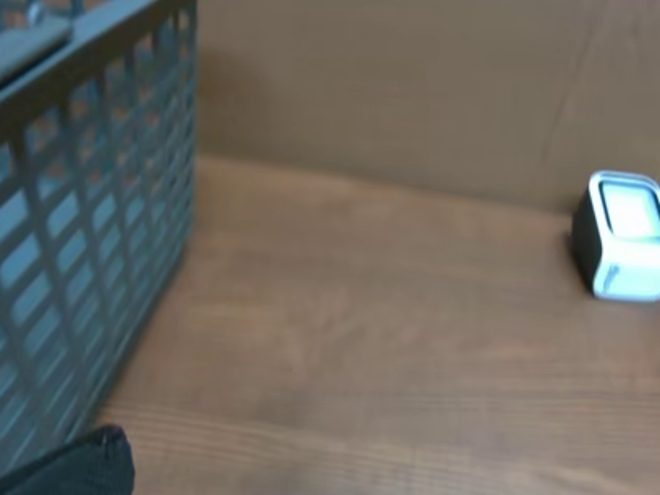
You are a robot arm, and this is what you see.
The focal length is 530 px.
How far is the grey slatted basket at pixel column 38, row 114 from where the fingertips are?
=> I'd put it at 0.21 meters.
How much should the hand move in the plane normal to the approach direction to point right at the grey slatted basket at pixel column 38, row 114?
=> Move 0.14 meters to the left and 0.04 meters up.
